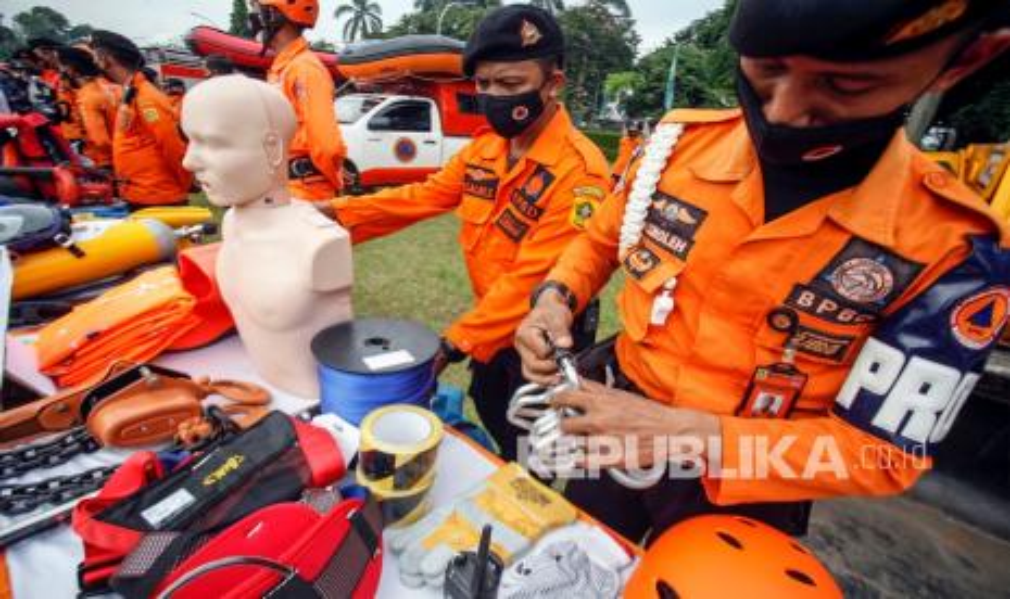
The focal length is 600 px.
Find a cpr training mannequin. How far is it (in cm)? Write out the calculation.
Position in the image: (266, 228)
Endpoints: (222, 77), (313, 398)
Size in pixels = √((313 − 222)² + (398 − 77)²) = 334 px
Actual size ≈ 62.7 cm
Depth = focal length × actual size / size in pixels = 600 × 62.7 / 334 = 112.6 cm
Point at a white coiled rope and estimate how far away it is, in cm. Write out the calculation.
Position in the image: (648, 183)
Endpoints: (622, 259), (670, 124)
Size in pixels = √((670 − 622)² + (259 − 124)²) = 143 px
Actual size ≈ 23.0 cm
Depth = focal length × actual size / size in pixels = 600 × 23.0 / 143 = 96.5 cm
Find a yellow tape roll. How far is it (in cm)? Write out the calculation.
Position in the image: (398, 448)
Endpoints: (370, 487), (426, 411)
Size in pixels = √((426 − 370)² + (487 − 411)²) = 94 px
Actual size ≈ 13.2 cm
Depth = focal length × actual size / size in pixels = 600 × 13.2 / 94 = 84.3 cm
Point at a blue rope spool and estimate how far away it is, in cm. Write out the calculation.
Position in the image: (374, 365)
Endpoints: (320, 376), (437, 350)
Size in pixels = √((437 − 320)² + (376 − 350)²) = 120 px
Actual size ≈ 20.3 cm
Depth = focal length × actual size / size in pixels = 600 × 20.3 / 120 = 101.5 cm
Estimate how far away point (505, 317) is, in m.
1.31
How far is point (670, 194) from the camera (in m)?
0.93
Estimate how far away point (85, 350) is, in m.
1.17
